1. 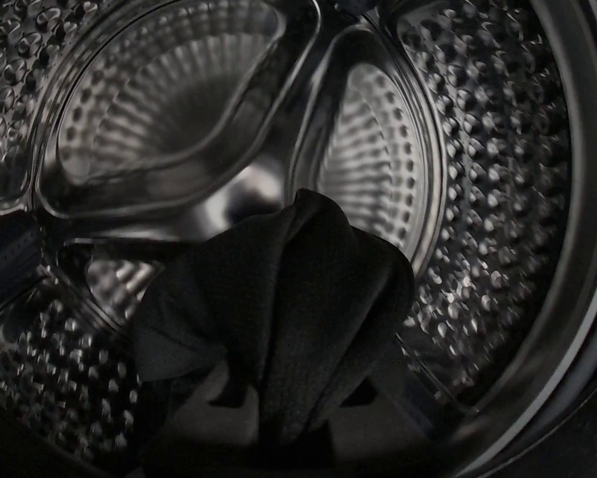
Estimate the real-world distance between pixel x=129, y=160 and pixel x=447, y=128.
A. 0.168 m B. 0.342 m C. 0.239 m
B.
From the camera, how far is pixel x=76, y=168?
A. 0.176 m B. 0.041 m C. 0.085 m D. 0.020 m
A.
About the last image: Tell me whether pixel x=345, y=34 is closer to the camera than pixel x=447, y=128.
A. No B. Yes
B.
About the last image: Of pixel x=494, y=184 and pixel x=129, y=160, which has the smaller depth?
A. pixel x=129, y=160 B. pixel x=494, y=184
A.
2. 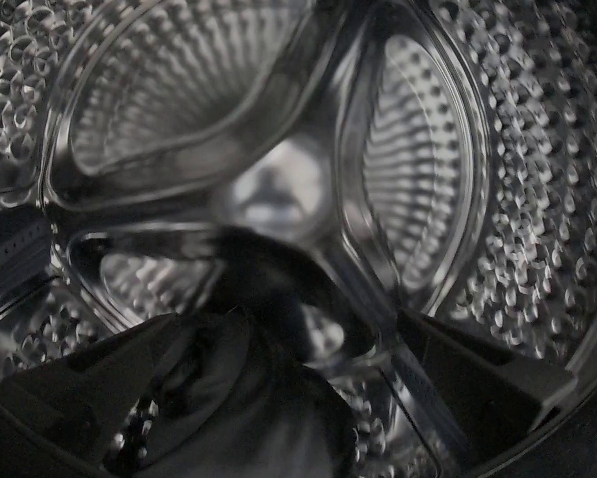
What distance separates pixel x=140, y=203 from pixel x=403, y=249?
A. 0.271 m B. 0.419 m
A.
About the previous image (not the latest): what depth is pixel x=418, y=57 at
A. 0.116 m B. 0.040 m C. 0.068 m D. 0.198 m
D.
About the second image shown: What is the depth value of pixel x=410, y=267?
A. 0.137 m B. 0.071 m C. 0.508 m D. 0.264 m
D.
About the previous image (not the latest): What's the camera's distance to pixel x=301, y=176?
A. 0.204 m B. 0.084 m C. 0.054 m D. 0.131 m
A.
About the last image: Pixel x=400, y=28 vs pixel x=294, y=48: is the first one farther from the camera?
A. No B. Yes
B.
